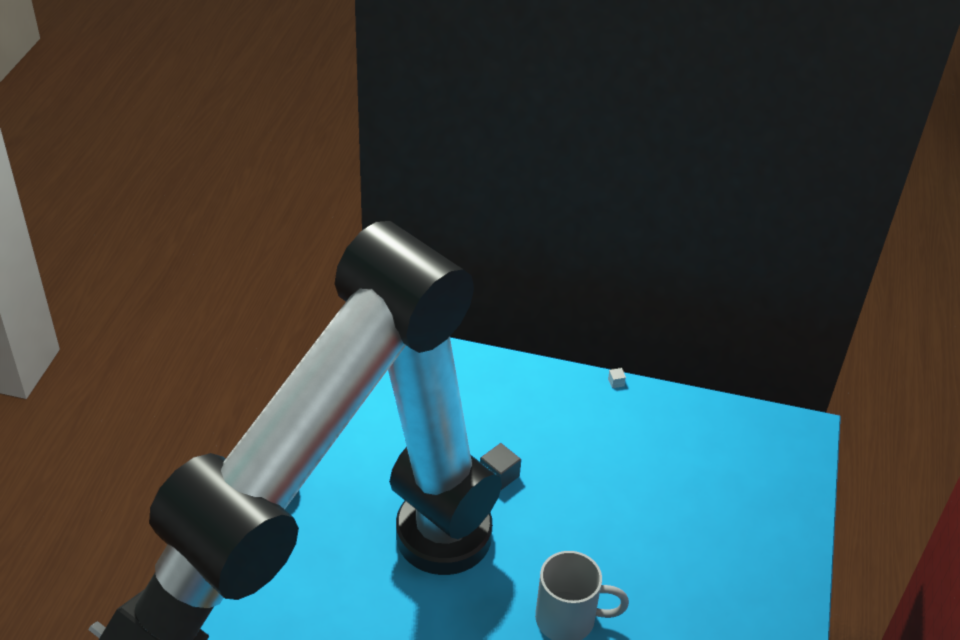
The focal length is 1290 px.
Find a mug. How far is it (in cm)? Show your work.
Location: (572, 585)
Edges: (540, 629), (600, 571)
Size in pixels = √((600 - 540)² + (629 - 571)²) = 83 px
Physical size ≈ 10.2 cm
Depth = focal length × physical size / size in pixels = 1290 × 10.2 / 83 = 158.5 cm
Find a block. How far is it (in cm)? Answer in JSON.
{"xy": [616, 378], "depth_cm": 186.5}
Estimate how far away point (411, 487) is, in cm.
157.1
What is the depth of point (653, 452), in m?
1.793
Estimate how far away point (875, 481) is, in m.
2.880
